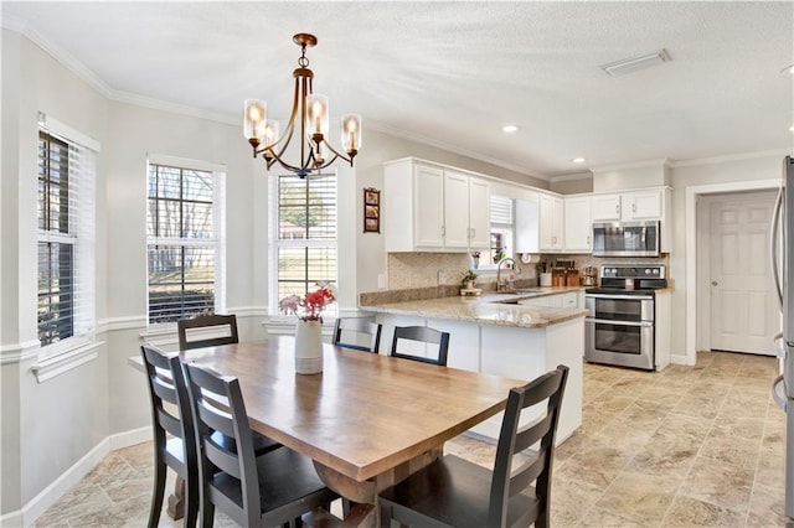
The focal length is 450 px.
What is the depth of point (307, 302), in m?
2.129
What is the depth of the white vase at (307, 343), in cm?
213.7
